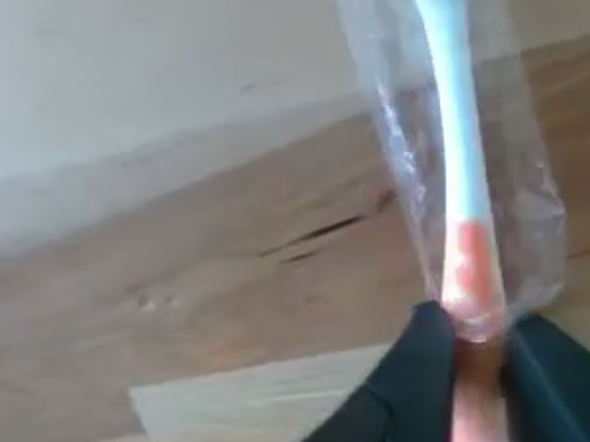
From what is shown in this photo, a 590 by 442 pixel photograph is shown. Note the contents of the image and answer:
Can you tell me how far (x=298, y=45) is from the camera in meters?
0.073

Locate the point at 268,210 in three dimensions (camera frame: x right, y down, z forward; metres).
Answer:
(-0.003, -0.001, 0.082)

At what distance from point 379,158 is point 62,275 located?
0.166 feet

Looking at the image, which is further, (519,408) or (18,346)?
(18,346)

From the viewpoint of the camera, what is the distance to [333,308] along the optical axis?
0.272 ft

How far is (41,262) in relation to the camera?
0.098 meters

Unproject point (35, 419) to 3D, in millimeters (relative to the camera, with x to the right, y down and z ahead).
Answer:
(-41, 32, 109)

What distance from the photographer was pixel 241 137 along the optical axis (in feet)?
0.262

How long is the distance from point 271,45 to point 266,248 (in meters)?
0.026

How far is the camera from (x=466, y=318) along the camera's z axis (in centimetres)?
7.8

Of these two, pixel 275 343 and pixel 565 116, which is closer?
pixel 565 116

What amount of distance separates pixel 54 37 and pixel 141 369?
4.8cm

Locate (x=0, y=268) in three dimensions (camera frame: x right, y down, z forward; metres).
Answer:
(-0.042, 0.007, 0.101)

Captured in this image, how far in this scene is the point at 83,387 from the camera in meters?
0.103

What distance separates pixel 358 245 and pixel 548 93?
30mm

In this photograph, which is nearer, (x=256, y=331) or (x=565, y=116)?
(x=565, y=116)

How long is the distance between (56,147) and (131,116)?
13 millimetres

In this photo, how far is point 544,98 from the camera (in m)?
0.067

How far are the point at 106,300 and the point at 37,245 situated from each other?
0.013m

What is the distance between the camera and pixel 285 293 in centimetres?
8.5

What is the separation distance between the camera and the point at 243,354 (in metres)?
0.091
